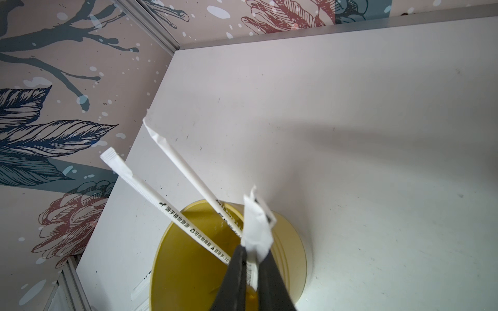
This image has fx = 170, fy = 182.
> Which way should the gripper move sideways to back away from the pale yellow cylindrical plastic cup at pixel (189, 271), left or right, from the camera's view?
right
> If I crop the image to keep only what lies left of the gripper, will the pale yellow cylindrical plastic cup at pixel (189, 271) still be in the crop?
yes
